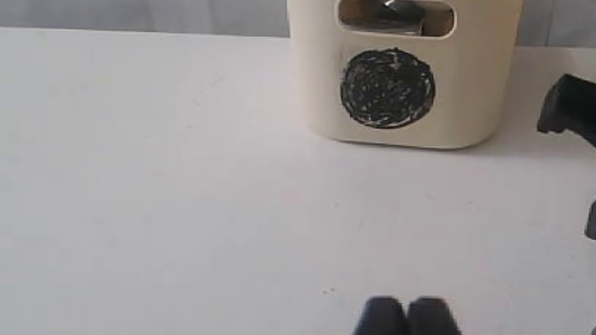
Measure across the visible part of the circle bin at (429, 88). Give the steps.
Actual size ≈ 17.6 cm
Edge pixels: (287, 8), (516, 22)
Apparent size = sqrt((516 - 287)^2 + (22 - 8)^2) = 229 px
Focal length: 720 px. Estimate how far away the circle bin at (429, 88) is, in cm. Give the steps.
Distance = focal length * actual size / apparent size = 720 * 17.6 / 229 = 55.3 cm
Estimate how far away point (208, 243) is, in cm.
47.1
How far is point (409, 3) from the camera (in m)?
0.547
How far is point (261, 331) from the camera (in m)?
0.401
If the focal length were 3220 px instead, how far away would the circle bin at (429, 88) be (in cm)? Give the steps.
Distance = focal length * actual size / apparent size = 3220 * 17.6 / 229 = 247.5 cm
